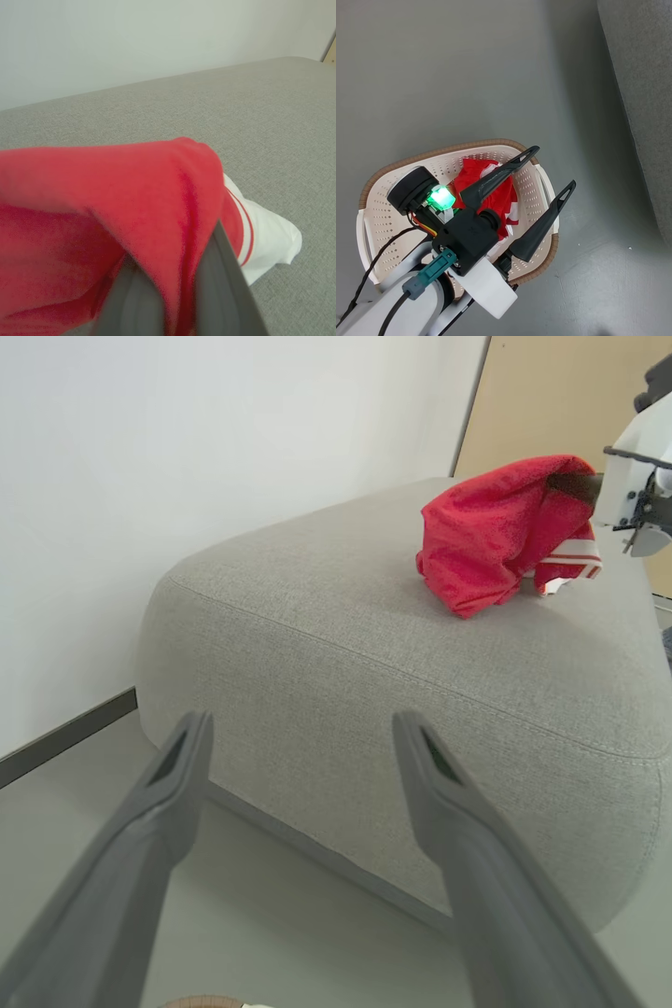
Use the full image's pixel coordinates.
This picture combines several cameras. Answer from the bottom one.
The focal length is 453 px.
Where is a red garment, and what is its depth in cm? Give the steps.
Pixel: (491, 532)
Opposite edges: (493, 470), (525, 576)
Span in the image = sqrt((525 - 493)**2 + (576 - 470)**2) = 111 px
Physical span ~ 10.6 cm
Depth = focal length * physical span / span in the image = 453 * 10.6 / 111 = 43.3 cm
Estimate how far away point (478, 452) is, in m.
1.797
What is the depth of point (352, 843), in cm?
46.4
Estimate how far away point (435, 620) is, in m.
0.422
